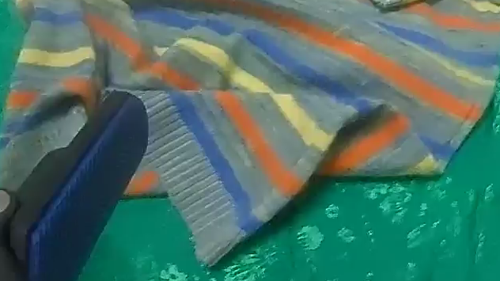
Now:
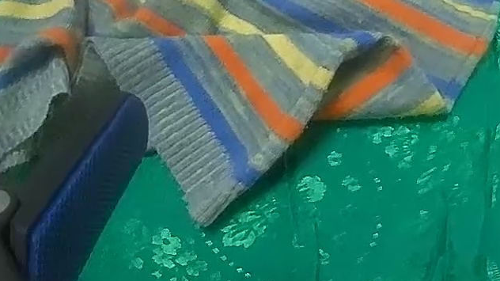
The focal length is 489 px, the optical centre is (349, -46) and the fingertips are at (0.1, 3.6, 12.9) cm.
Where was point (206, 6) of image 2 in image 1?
[219, 63]
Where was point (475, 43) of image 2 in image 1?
[470, 108]
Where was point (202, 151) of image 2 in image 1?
[210, 198]
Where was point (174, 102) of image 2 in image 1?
[186, 151]
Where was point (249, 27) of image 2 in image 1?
[259, 84]
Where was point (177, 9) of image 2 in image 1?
[192, 65]
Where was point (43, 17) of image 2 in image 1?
[66, 66]
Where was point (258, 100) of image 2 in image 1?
[263, 155]
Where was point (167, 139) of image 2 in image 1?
[178, 185]
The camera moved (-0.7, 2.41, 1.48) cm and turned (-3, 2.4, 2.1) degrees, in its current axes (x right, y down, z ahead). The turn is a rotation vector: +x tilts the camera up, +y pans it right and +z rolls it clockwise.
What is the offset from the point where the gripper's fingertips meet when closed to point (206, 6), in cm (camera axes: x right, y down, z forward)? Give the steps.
Same point in image 1: (219, 63)
Lens distortion: too large to triangulate
Depth ≈ 26.6 cm
Right of the camera ≈ -8.1 cm
Down from the camera ≈ 2.9 cm
From the fingertips = (right, down, depth) − fingertips = (-8.1, 2.9, 26.6) − (0.1, 3.6, 12.9) = (-8.2, -0.7, 13.7) cm
If I closed now, would that point be between the fingertips? no
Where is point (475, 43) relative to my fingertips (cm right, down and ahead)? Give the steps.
Same point in image 1: (470, 108)
Lens distortion: too large to triangulate
Depth ≈ 26.4 cm
Right of the camera ≈ 7.0 cm
Down from the camera ≈ 4.9 cm
From the fingertips = (right, down, depth) − fingertips = (7.0, 4.9, 26.4) − (0.1, 3.6, 12.9) = (6.9, 1.3, 13.5) cm
If I closed now, would that point be between the fingertips? no
